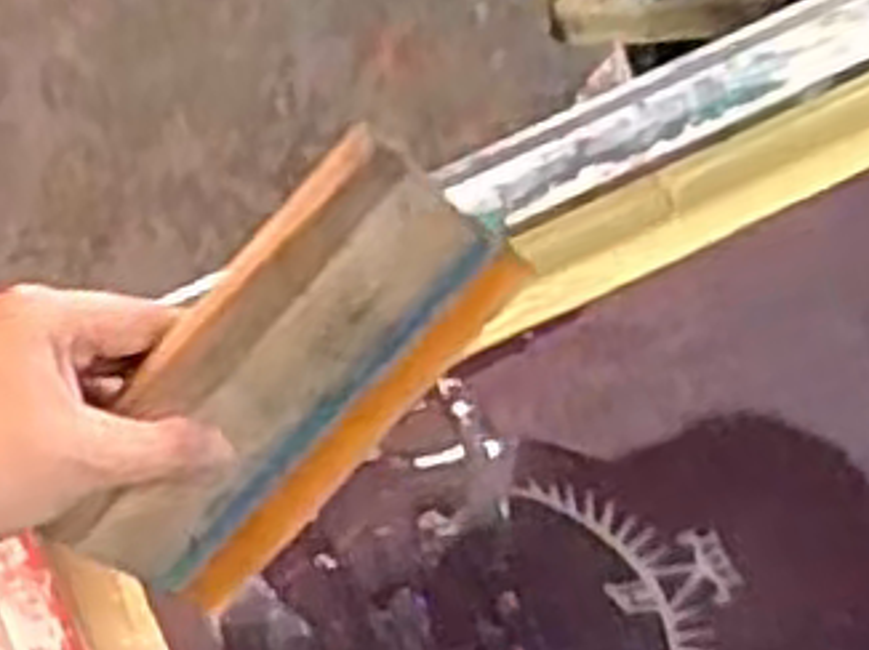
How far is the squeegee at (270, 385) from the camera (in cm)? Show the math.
Edge pixels: (443, 191), (104, 566)
Physical span ≈ 18.3 cm
Apparent span = √((443 - 104)² + (566 - 191)²) = 506 px
Focal length ≈ 1720 px
Depth = focal length × physical span / apparent span = 1720 × 18.3 / 506 = 62.2 cm
